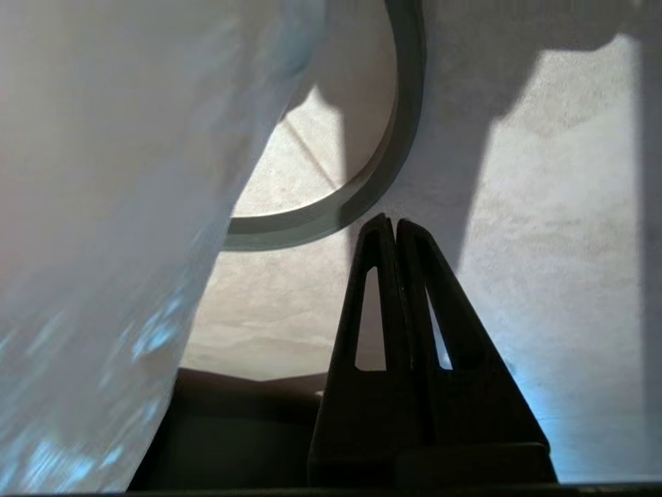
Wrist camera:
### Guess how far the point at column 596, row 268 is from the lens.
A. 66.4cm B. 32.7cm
B

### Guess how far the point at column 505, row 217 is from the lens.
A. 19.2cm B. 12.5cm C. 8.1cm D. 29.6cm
D

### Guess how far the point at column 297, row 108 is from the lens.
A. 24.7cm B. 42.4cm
A

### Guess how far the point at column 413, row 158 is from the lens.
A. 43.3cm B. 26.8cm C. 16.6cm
B

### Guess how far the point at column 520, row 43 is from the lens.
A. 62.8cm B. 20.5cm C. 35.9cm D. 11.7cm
B

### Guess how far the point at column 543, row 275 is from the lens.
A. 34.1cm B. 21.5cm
A

